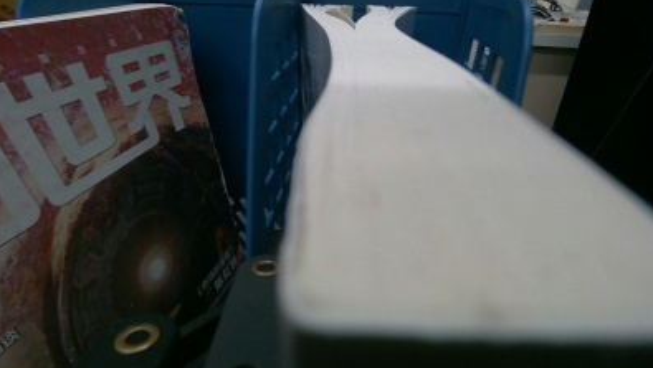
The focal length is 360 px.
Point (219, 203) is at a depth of 0.205 m.
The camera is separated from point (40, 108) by 0.111 m.
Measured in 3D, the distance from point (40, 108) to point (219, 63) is 0.107 m.
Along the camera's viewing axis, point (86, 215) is 0.126 m out.
